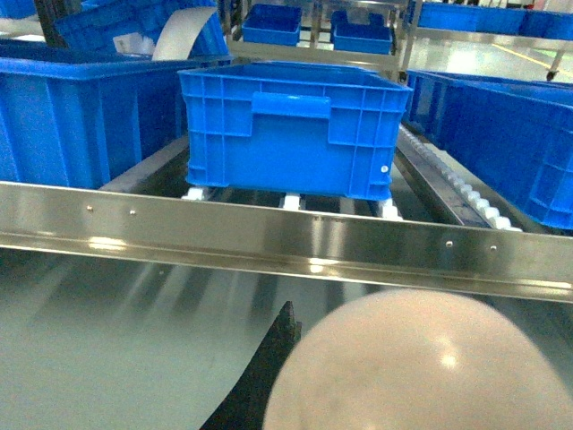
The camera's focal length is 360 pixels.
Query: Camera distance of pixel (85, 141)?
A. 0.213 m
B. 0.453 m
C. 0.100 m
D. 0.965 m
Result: B.
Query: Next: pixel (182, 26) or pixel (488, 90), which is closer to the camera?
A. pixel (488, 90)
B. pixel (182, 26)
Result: A.
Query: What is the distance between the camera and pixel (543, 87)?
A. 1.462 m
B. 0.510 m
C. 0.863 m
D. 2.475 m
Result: C.
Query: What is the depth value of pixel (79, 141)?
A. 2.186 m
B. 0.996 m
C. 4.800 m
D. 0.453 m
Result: D.
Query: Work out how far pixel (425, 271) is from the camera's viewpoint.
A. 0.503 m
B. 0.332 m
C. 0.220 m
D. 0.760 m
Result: A.
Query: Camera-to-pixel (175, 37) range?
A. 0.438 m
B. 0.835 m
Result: B.
